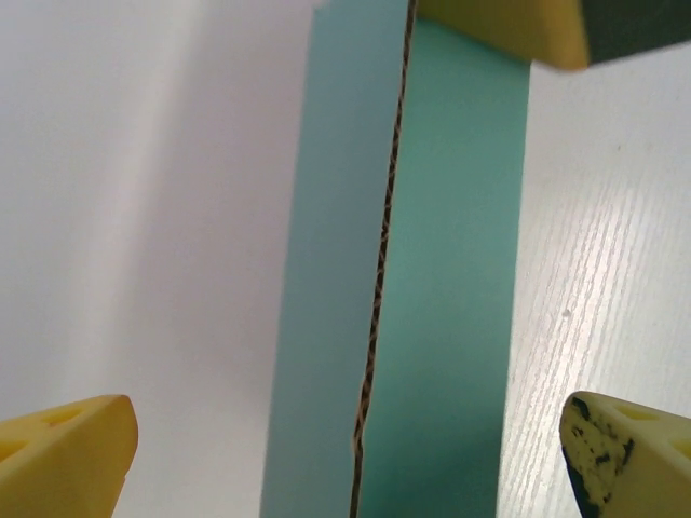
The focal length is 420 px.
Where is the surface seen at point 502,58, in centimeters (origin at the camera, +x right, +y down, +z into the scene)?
(3.9, -4.9, 10.3)

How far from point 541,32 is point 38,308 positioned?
0.23 metres

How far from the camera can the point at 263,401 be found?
7.59 inches

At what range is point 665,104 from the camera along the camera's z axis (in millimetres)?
196

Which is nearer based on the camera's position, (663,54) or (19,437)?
(19,437)

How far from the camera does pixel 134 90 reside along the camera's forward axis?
202 millimetres

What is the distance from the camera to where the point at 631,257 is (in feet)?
0.63

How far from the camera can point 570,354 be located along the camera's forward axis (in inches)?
7.51

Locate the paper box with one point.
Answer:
(452, 271)

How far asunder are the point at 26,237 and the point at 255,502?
0.16 metres

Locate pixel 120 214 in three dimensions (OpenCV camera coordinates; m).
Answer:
(-0.104, -0.021, 0.199)

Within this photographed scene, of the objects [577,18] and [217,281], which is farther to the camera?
[217,281]

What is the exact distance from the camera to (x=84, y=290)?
0.20 meters

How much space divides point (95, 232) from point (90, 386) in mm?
72

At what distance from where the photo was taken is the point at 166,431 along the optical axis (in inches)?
7.58

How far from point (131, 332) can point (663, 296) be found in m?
0.24

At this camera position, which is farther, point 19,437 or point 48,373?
point 48,373

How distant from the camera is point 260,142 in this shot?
0.655 feet
